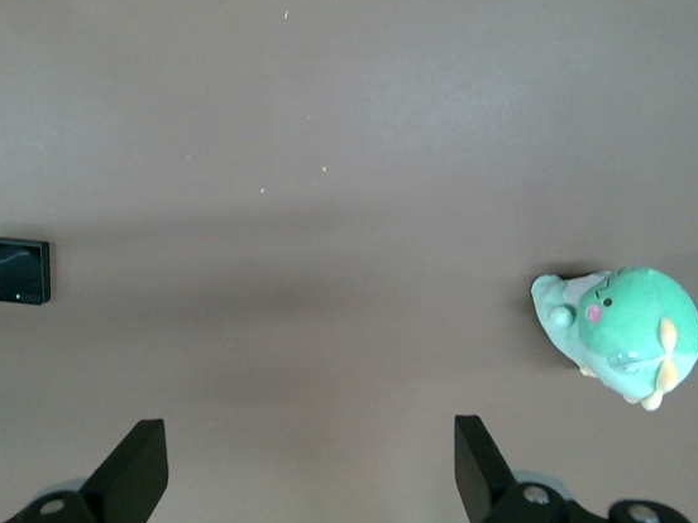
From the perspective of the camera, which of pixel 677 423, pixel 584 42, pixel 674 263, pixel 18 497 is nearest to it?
pixel 584 42

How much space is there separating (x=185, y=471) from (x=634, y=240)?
66.6 cm

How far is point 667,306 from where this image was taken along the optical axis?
43.3cm

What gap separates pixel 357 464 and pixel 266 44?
0.552m

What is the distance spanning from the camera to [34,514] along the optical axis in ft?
0.334

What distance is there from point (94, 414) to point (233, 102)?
0.468 metres

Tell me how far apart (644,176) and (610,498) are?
43.2 cm

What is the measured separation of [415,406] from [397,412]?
2.5cm

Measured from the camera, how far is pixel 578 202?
58.2cm

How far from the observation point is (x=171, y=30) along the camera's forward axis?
558 millimetres

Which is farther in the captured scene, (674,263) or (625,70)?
(674,263)

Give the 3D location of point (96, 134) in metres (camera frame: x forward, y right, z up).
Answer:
(0.589, -0.309, 0.156)

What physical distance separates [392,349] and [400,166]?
0.764 ft

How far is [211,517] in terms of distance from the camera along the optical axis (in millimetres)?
705

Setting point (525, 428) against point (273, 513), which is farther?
point (273, 513)

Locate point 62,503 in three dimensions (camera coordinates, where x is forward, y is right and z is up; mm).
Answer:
(105, -62, -52)

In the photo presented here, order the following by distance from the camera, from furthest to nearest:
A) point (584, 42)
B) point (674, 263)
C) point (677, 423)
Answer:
point (677, 423) → point (674, 263) → point (584, 42)

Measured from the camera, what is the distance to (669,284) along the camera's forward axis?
443 mm

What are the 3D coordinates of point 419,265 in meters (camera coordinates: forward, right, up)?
(0.608, 0.087, -0.005)

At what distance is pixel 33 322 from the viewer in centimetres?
65.0

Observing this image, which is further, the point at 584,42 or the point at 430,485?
the point at 430,485

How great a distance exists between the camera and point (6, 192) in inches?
24.02

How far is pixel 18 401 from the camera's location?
2.224 ft
